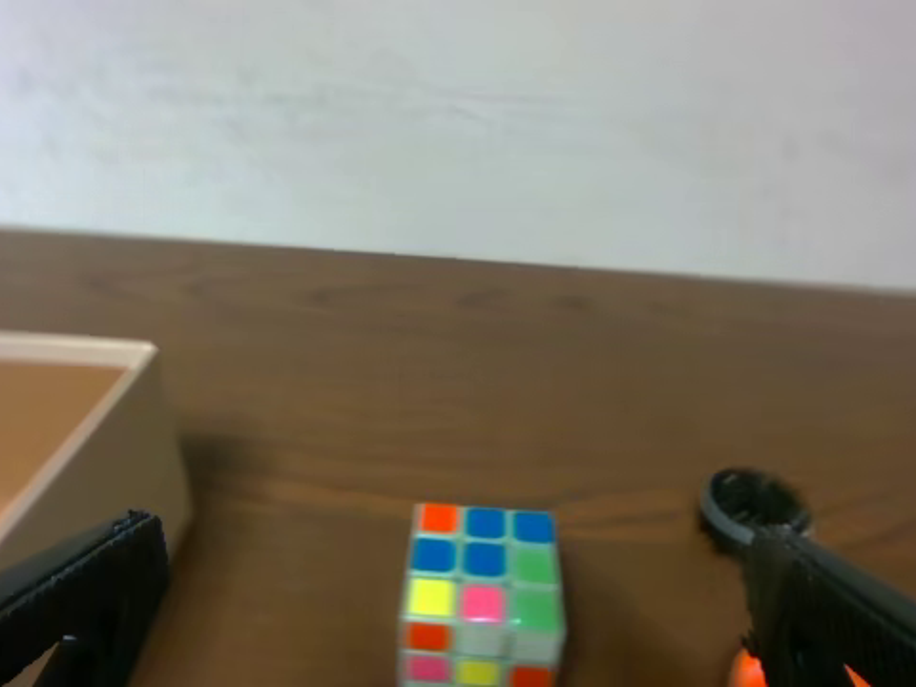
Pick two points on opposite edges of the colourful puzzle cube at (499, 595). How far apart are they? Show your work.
Real span ≈ 5.5 cm
Endpoints: (405, 595), (560, 595)
Span in the image = 560 - 405 = 155 px
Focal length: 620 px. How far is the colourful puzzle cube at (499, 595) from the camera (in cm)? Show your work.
Distance from the camera = focal length × real span / span in the image = 620 × 5.5 / 155 = 22.0 cm
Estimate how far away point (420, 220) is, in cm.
58.5
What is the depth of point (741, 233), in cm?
57.2
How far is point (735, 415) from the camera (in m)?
0.416
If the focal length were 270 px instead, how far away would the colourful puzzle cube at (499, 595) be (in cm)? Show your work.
Distance from the camera = focal length × real span / span in the image = 270 × 5.5 / 155 = 9.6 cm
